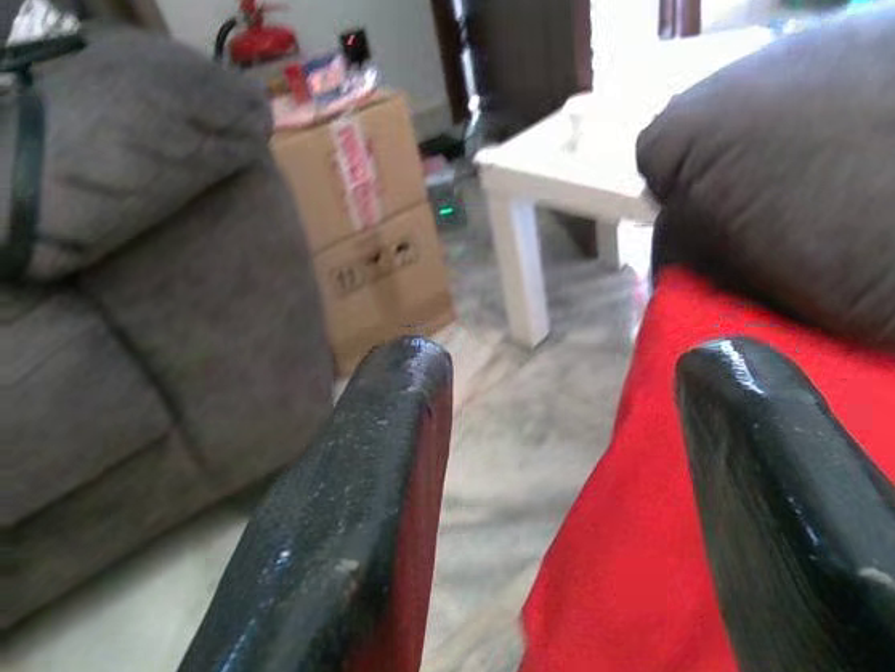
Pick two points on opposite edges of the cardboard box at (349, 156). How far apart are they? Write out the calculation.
True span: about 16.2 cm
Edge pixels: (335, 119), (376, 223)
Span in pixels = sqrt((376 - 335)^2 + (223 - 119)^2) = 112 px
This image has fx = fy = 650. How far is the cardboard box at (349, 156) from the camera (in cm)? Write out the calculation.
Depth = focal length * true span / span in pixels = 650 * 16.2 / 112 = 94.0 cm
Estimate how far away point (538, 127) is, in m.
0.96
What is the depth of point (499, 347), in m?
1.09
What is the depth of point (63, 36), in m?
0.80
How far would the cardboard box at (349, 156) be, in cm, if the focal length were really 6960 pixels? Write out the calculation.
Depth = focal length * true span / span in pixels = 6960 * 16.2 / 112 = 1006.7 cm
